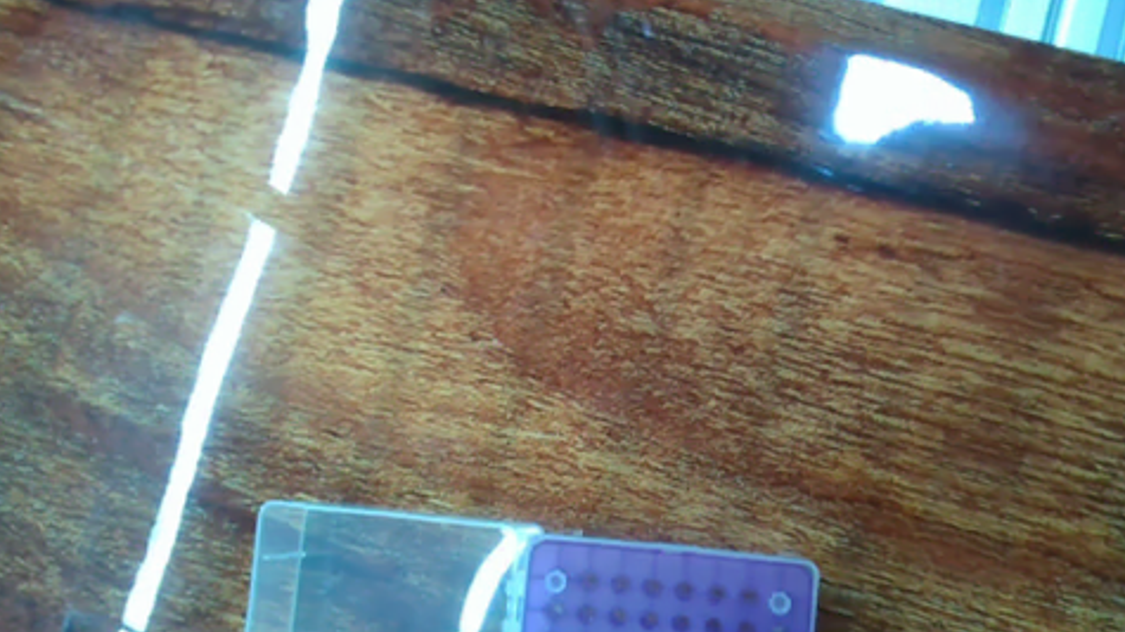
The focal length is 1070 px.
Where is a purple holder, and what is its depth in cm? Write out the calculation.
Position in the image: (619, 592)
Edges: (528, 603), (814, 619)
Apparent span = √((814 − 528)² + (619 − 603)²) = 286 px
Real span ≈ 7.9 cm
Depth = focal length × real span / apparent span = 1070 × 7.9 / 286 = 29.6 cm
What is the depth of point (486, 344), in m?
0.35
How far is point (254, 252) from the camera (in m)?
0.36
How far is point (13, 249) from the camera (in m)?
0.37
